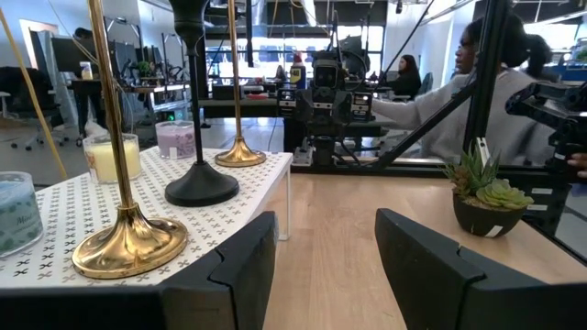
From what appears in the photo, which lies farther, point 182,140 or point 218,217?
point 182,140

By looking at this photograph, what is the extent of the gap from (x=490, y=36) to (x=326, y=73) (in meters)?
0.383

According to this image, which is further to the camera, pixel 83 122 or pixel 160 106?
pixel 160 106

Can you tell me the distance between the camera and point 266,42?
3.280 metres

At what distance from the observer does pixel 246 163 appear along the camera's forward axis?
0.373 m

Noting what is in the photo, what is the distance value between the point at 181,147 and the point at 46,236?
0.200 metres

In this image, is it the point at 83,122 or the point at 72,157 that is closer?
the point at 72,157

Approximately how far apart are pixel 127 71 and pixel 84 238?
193.05 inches

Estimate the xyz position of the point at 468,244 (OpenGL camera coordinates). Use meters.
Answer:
(0.267, -0.119, -0.457)

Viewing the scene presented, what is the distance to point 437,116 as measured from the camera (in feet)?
2.348

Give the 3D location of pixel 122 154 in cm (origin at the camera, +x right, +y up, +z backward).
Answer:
(-10.7, 0.8, -18.1)

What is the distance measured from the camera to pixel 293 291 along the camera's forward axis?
14.01 inches

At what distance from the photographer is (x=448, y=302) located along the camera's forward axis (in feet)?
0.211

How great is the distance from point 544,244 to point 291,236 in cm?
39.5

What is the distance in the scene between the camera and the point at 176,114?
16.561 feet

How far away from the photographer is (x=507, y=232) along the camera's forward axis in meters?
0.489

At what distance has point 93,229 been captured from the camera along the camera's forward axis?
0.718ft

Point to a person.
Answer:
[515,115]
